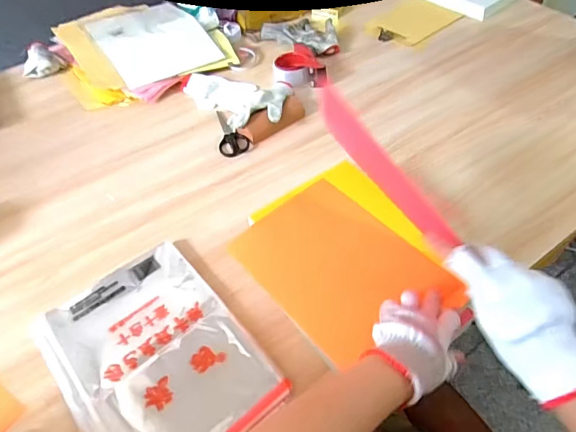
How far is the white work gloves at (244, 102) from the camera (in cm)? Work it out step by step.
Edge pixels: (183, 88), (285, 99)
Actual span ~ 24.2 cm
Apparent span = sqrt((285 - 183)**2 + (99 - 88)**2) = 103 px
Focal length ~ 420 px
Distance from the camera = focal length * actual span / apparent span = 420 * 24.2 / 103 = 98.7 cm
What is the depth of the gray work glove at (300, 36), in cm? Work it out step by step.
Edge pixels: (260, 33), (338, 38)
Actual span ~ 21.8 cm
Apparent span = sqrt((338 - 260)**2 + (38 - 33)**2) = 78 px
Distance from the camera = focal length * actual span / apparent span = 420 * 21.8 / 78 = 117.4 cm
